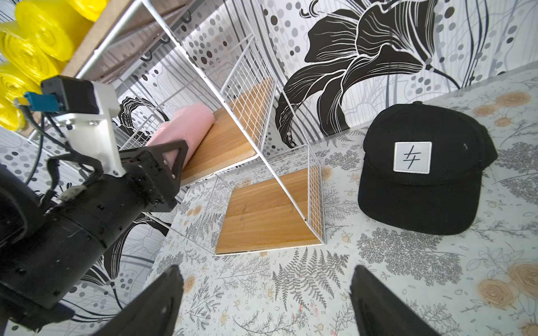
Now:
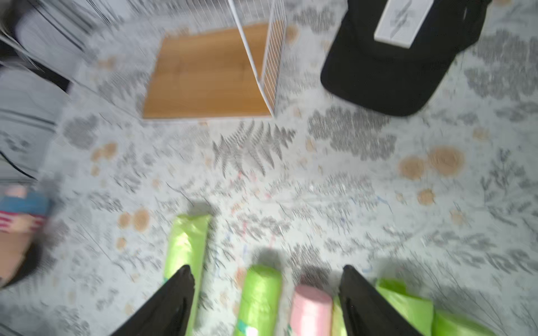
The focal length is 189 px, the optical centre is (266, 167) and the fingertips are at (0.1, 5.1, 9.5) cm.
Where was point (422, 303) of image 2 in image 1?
out of view
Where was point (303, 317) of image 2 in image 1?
out of view
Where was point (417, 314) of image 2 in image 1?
out of view
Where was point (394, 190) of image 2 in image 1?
[485, 324]
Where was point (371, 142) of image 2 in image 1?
[431, 263]
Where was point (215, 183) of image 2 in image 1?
[278, 318]
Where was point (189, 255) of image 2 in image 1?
out of view
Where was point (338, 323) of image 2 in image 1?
out of view
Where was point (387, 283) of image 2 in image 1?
out of view
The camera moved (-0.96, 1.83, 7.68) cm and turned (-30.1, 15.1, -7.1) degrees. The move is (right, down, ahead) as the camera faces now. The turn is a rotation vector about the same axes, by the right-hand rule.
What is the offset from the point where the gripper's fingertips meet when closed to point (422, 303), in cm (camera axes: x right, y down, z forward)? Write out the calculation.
Match in image 1: out of view, so can't triangulate
Depth ≈ 19.5 cm
Right of the camera ≈ 16.2 cm
Down from the camera ≈ 13.1 cm
From the fingertips = (right, down, depth) − fingertips = (16.2, 13.1, 19.5) − (0.1, 5.1, 9.5) = (16.1, 8.0, 10.0) cm
Between the fingers? no
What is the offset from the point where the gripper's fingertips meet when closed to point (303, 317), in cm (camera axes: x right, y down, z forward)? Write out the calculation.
Match in image 1: out of view, so can't triangulate
Depth ≈ 21.9 cm
Right of the camera ≈ 4.3 cm
Down from the camera ≈ 16.3 cm
From the fingertips = (right, down, depth) − fingertips = (4.3, 16.3, 21.9) − (0.1, 5.1, 9.5) = (4.2, 11.2, 12.4) cm
Between the fingers? no
